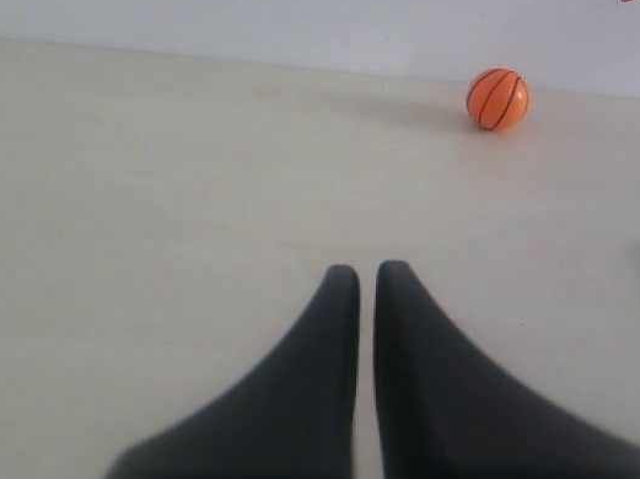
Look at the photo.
From the image, the width of the orange ball is estimated at 2.3 inches.
The z-distance from the camera to the orange ball is 22.8 inches.
